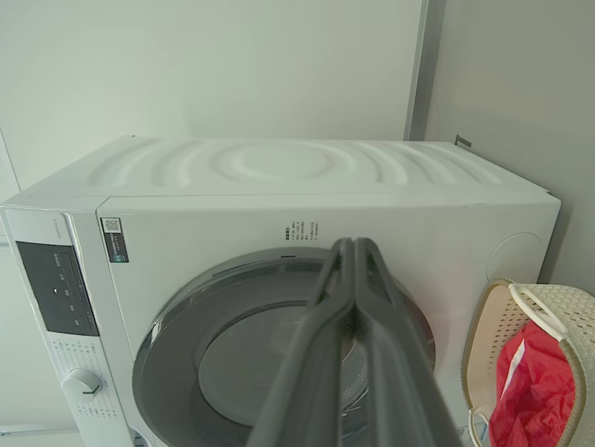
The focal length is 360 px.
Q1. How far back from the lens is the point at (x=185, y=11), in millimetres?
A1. Close to 790 mm.

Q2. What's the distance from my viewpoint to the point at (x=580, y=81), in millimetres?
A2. Roughly 414 mm from the viewpoint.

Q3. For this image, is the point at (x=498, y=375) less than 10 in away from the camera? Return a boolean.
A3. false

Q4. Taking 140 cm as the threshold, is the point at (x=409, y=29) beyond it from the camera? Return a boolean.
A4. false

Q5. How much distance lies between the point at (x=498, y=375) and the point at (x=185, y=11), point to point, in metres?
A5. ~0.914 m

